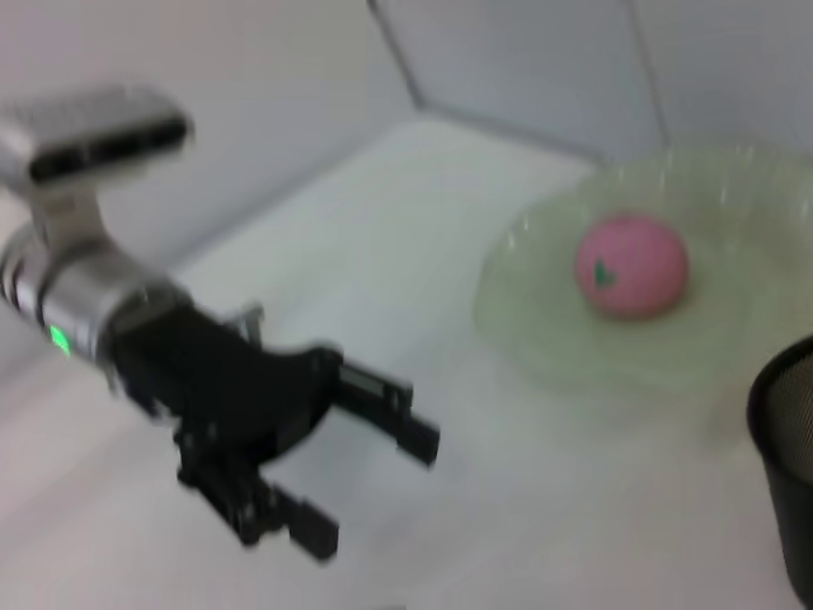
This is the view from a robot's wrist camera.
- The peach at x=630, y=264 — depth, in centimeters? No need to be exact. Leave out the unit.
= 46
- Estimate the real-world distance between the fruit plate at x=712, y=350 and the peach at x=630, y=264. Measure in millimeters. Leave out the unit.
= 66
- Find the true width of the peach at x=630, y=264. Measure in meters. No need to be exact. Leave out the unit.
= 0.07
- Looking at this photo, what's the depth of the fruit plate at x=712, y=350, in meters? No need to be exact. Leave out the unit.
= 0.44
